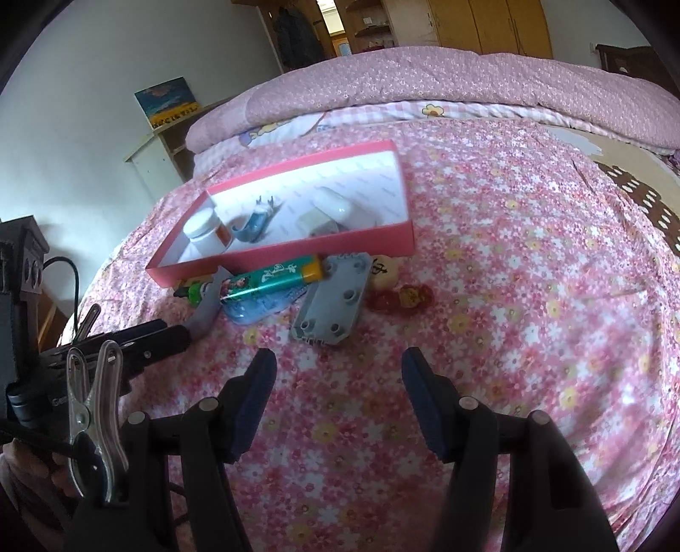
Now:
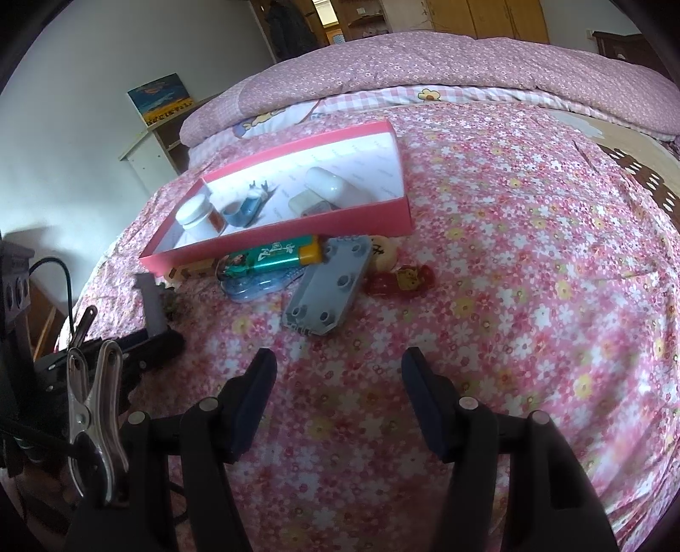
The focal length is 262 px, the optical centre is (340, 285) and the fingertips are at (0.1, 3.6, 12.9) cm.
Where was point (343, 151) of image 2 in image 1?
[347, 169]
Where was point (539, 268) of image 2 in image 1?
[531, 288]
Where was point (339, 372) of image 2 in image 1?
[344, 382]
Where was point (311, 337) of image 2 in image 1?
[320, 348]
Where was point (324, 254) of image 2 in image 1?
[325, 272]
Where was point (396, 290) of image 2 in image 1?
[398, 307]
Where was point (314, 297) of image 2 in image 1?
[320, 311]
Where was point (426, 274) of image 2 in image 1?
[426, 293]
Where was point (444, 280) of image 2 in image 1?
[442, 298]
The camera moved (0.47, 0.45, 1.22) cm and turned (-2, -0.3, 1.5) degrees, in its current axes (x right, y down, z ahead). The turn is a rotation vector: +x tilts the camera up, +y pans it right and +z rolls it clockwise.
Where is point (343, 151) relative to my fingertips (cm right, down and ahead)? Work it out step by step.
Same point in image 1: (347, 169)
Lens distortion: small
Without the rotation = (347, 169) rotated by (2, 0.3, -1.5) degrees = (345, 158)
Shift in y = 158 - 151 = 7 px, too small to triangulate
Depth by eye ~ 28.9 cm
Right of the camera ~ 0.4 cm
Down from the camera ~ -16.2 cm
From the fingertips = (right, down, depth) - fingertips = (0.4, -16.2, 28.9) - (0.1, 3.6, 12.9) = (0.3, -19.8, 16.0) cm
Between the fingers? no
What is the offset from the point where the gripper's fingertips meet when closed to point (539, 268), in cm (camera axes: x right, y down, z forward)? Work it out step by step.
Same point in image 1: (531, 288)
Lens distortion: too large to triangulate
Depth by eye ~ 12.8 cm
Right of the camera ~ 12.4 cm
Down from the camera ~ -1.0 cm
From the fingertips = (right, down, depth) - fingertips = (12.4, -1.0, 12.8) - (0.1, 3.6, 12.9) = (12.3, -4.6, -0.1) cm
Between the fingers? no
